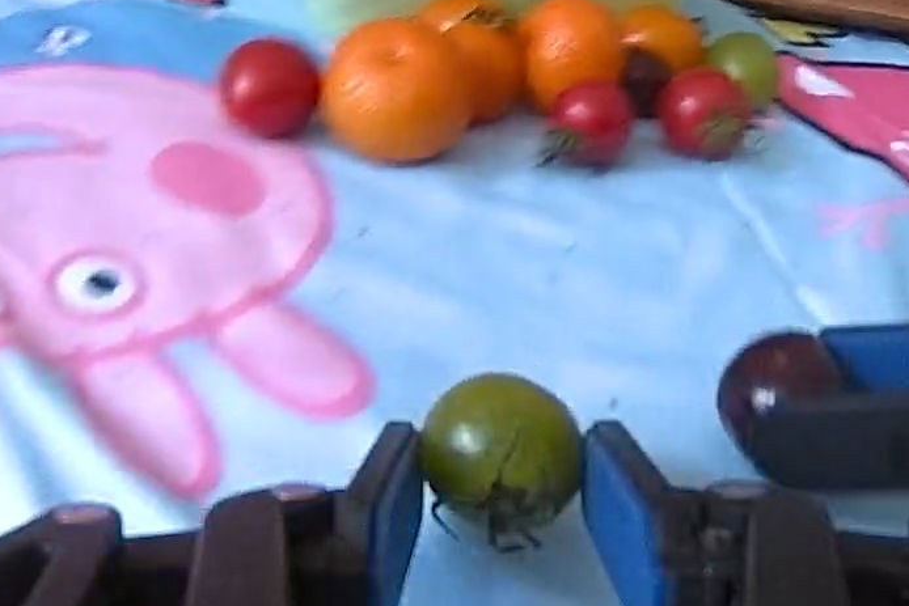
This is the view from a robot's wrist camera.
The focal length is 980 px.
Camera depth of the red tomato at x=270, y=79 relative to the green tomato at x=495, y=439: farther.
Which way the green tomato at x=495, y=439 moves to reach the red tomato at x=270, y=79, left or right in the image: left.
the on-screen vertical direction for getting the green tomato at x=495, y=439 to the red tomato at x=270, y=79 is up
